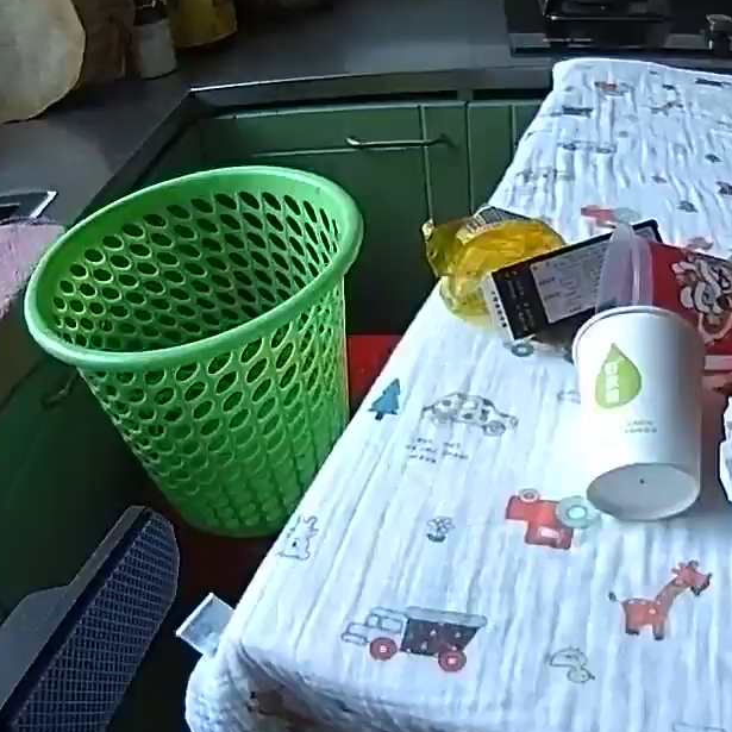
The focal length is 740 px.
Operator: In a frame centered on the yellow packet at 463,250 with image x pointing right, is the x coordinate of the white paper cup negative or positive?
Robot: positive
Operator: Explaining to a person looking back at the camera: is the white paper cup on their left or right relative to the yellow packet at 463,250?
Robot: left
